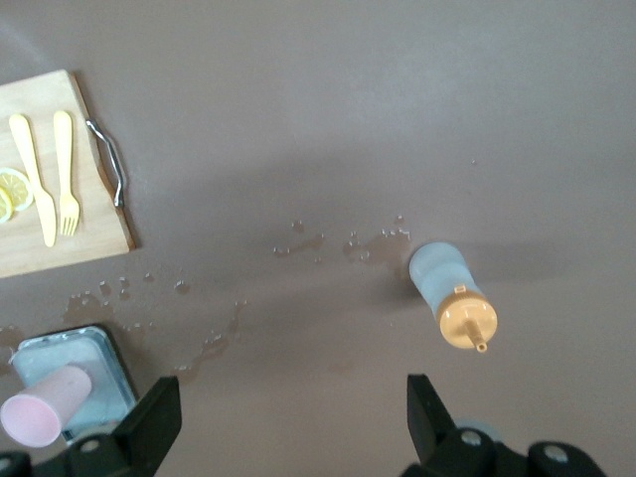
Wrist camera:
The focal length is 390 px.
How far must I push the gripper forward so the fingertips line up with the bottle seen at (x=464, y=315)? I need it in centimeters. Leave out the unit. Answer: 18.8
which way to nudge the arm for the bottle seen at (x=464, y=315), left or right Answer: right
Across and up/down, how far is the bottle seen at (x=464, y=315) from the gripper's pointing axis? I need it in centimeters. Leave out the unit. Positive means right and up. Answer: (14.6, -3.2)
